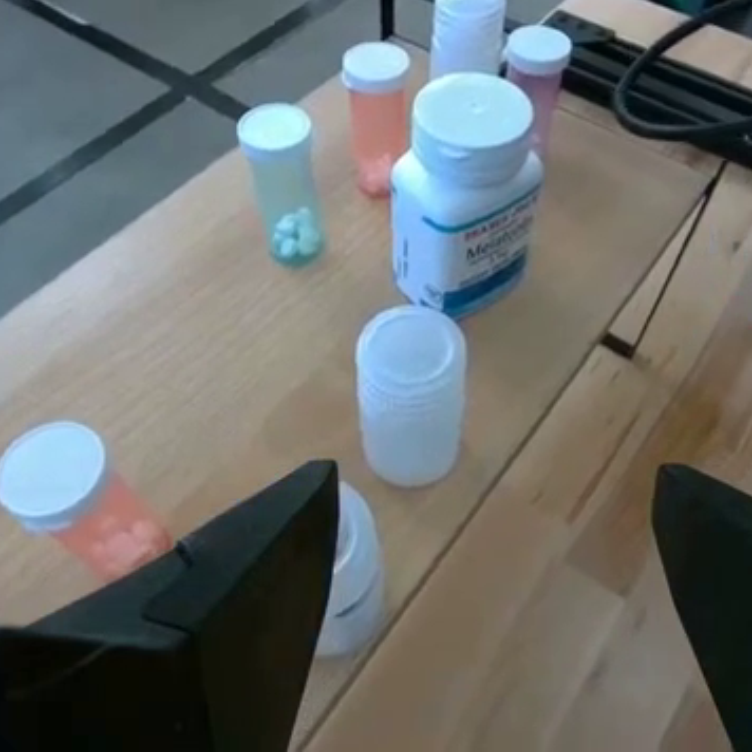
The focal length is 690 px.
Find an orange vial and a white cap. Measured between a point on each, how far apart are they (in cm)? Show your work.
Orange vial: pixel (374, 115), depth ≈ 28.1 cm
White cap: pixel (410, 345), depth ≈ 19.7 cm
Difference in the image plane ≈ 10.1 cm
Depth difference = 28.1 − 19.7 = 8.4 cm
Straight-line distance = √(difference in the image plane² + depth difference²) = √(10.1² + 8.4²) = 13.1 cm
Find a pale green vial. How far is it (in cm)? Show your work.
Location: (279, 178)
Edge pixels: (271, 103), (290, 265)
Size in pixels = √((290 − 271)² + (265 − 103)²) = 163 px
Real size ≈ 6.6 cm
Distance = focal length × real size ÷ size in pixels = 690 × 6.6 ÷ 163 = 27.9 cm
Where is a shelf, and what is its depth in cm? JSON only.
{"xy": [486, 393], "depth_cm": 26.0}
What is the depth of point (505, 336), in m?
0.27
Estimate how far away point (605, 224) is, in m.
0.31
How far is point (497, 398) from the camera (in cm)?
25.9
